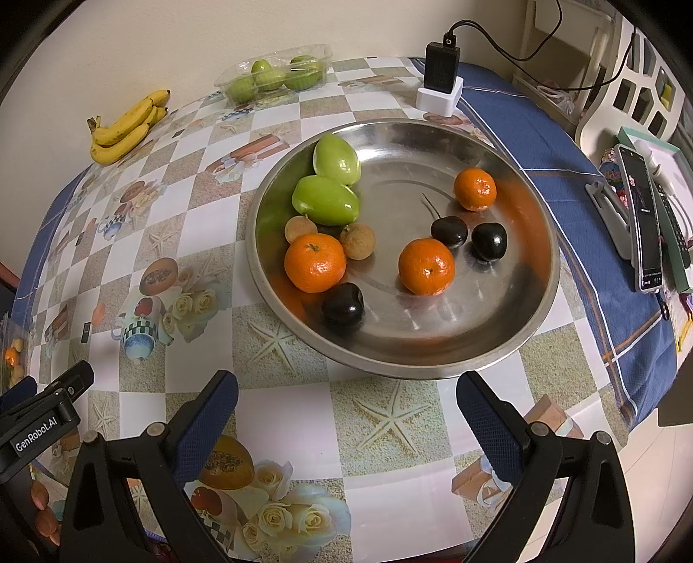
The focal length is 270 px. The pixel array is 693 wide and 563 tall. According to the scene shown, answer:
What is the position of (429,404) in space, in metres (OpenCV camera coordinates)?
(0.052, 0.066, 0.149)

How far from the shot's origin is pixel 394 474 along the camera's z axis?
130mm

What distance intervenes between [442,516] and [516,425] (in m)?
0.104

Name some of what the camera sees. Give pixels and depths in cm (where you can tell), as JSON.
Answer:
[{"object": "steel plate", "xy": [433, 360], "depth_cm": 14.1}, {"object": "stand", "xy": [610, 218]}]

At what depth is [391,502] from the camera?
12.1 centimetres

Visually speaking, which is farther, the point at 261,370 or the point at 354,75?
the point at 354,75

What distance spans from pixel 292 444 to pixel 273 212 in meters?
0.166

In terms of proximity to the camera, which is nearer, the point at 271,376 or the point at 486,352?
the point at 486,352

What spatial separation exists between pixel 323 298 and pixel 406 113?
0.270 m

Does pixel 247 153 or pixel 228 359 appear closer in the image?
pixel 228 359

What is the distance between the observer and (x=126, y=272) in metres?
0.217

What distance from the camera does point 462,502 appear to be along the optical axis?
0.374ft

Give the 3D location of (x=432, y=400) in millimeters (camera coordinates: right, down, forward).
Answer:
(54, 64, 150)

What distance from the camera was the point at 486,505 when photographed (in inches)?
4.33

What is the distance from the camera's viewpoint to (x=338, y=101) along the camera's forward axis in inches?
11.62

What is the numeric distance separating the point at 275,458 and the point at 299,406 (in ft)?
0.127

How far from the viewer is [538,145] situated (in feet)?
0.794

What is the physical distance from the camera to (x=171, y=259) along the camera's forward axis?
0.702ft
